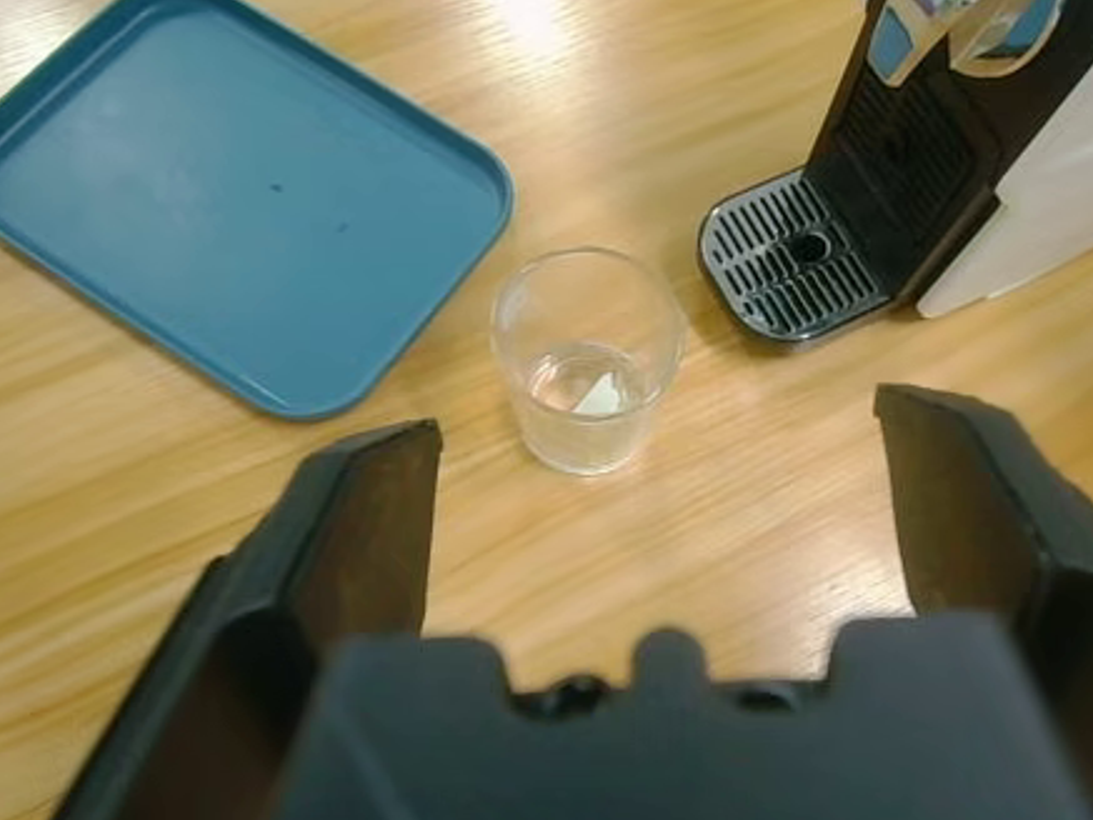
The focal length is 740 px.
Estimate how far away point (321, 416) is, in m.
0.336
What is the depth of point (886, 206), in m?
0.332
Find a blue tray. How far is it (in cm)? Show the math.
Position in the image: (243, 196)
Edge pixels: (43, 63), (428, 316)
Span in the image = √((428 − 43)² + (316 − 63)²) = 461 px
Physical span ≈ 23.7 cm
Depth = focal length × physical span ÷ span in the image = 740 × 23.7 ÷ 461 = 38.0 cm
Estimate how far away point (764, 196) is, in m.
0.369
